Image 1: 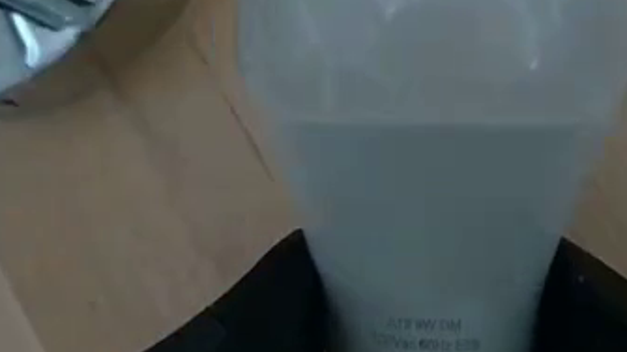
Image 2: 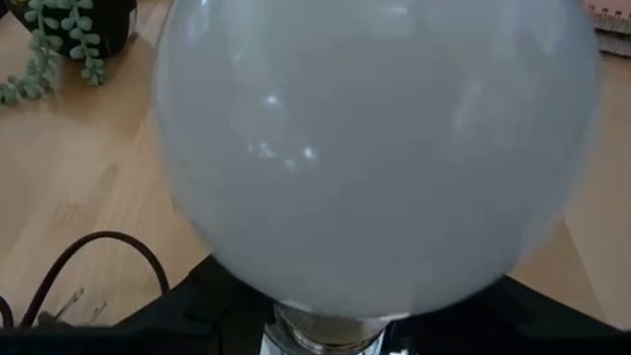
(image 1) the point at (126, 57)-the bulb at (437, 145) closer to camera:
The bulb at (437, 145)
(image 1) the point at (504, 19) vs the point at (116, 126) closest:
The point at (504, 19)
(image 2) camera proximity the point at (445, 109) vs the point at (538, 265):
The point at (445, 109)
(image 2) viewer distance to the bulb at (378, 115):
51 mm
